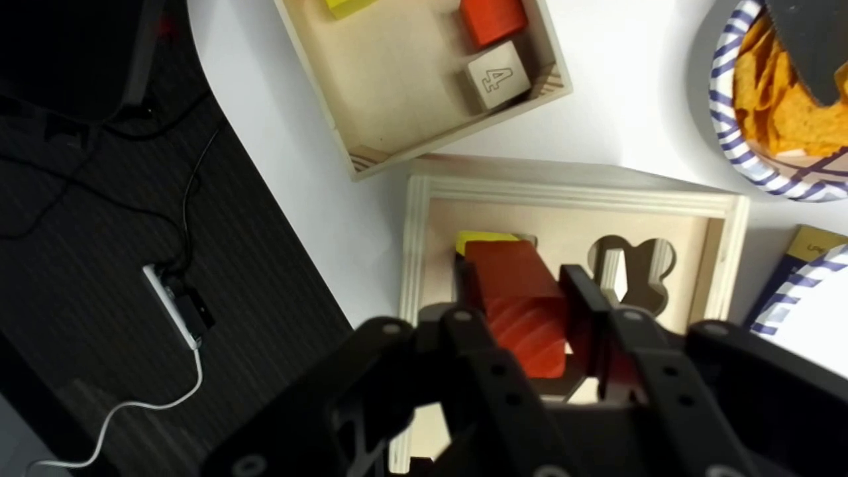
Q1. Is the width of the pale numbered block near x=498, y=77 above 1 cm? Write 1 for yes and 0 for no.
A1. 1

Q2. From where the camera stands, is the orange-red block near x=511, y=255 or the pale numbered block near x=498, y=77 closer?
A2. Pretty sure it's the orange-red block.

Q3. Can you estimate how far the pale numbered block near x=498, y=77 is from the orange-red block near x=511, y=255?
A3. I get 0.145 m.

